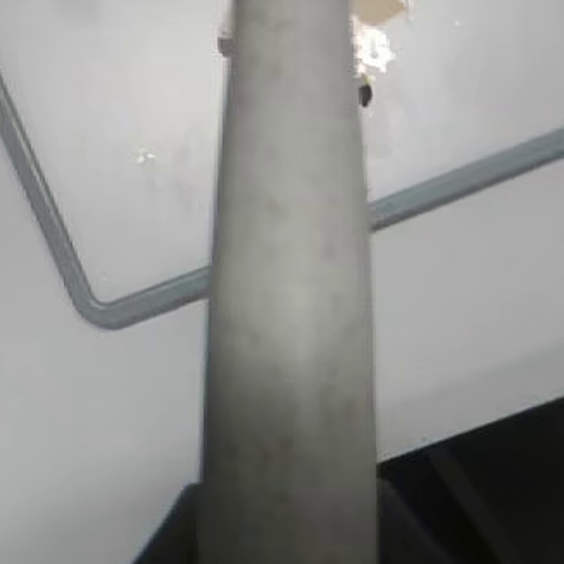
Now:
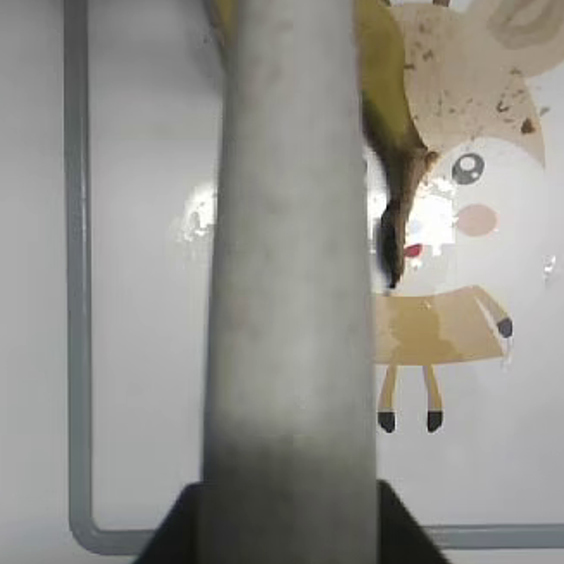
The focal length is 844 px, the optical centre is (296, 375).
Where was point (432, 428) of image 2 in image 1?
[364, 102]
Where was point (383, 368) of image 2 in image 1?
hidden
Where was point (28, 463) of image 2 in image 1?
[16, 268]
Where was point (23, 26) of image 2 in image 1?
out of view
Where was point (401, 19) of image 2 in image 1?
out of view
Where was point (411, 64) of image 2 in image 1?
out of view
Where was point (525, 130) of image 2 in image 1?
out of view
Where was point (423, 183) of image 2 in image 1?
out of view
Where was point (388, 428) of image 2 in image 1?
hidden
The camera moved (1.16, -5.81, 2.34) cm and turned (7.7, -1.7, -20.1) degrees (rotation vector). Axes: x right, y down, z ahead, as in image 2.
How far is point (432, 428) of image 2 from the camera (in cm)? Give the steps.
Match in image 1: (364, 102)
Lens distortion: small
Corrected for the turn = (364, 102) rotated by (-7.7, 1.7, 20.1) degrees = (454, 262)
Shift in y = 262 - 428 = -166 px
Pixels from centre = 262 - 375 = -113 px
Depth = (focal length * move down - pixels from centre * move ahead) / shift = (844 * (-5.81) - (-113) * 2.34) / (-166) = (-4903.64 - (-264.42)) / (-166) = -4639.22 / (-166) = 27.9 cm
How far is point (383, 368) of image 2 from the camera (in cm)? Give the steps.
Match in image 1: hidden, so can't triangulate
Estimated depth ≈ 28.1 cm
